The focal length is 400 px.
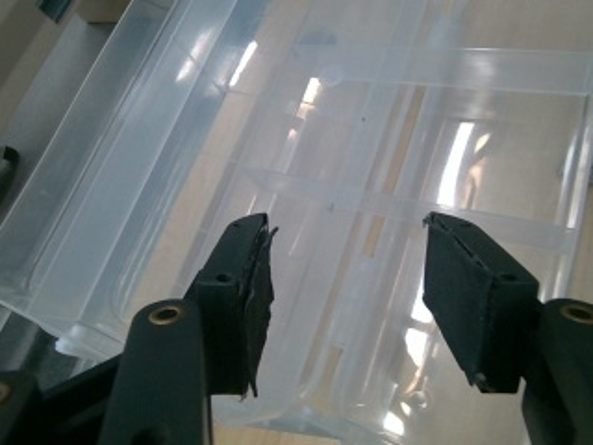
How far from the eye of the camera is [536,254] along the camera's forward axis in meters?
0.277

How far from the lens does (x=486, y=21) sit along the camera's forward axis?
364 mm

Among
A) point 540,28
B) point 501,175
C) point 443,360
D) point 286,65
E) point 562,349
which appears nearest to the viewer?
point 562,349

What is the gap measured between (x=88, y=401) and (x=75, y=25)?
2.132 meters

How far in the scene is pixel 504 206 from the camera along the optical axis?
0.298 meters

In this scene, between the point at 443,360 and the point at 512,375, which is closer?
the point at 512,375

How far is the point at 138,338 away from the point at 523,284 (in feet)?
0.216

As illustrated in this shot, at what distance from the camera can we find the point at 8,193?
1499mm

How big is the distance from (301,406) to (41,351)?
1193mm

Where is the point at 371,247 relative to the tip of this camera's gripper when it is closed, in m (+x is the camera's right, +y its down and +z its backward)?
(0.048, 0.013, -0.211)

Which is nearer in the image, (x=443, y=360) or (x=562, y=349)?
(x=562, y=349)

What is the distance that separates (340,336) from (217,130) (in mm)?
252

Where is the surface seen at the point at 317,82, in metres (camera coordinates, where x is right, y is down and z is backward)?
(0.022, -0.141, -0.406)

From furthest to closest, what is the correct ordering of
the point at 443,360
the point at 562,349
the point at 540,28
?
the point at 540,28, the point at 443,360, the point at 562,349

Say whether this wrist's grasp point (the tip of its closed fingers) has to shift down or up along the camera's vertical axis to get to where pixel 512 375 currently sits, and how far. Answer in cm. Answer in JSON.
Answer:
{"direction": "down", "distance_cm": 2.2}

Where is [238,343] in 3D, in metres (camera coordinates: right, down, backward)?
(-0.011, 0.023, -0.077)

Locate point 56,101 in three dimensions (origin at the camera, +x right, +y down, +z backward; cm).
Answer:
(-94.6, -47.9, -160.6)

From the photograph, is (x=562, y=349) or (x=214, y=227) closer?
(x=562, y=349)

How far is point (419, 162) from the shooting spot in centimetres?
33.6

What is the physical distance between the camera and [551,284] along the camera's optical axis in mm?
266

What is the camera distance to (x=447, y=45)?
0.367 m

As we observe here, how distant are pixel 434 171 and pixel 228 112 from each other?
0.229 m

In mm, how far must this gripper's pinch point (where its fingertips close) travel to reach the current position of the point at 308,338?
217

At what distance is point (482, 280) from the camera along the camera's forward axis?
74 mm

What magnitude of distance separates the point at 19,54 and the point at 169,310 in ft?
4.406

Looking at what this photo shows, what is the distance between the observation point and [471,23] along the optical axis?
1.210 ft

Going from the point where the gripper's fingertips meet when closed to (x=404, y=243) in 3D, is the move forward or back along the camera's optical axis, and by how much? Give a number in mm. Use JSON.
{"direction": "forward", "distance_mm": 202}
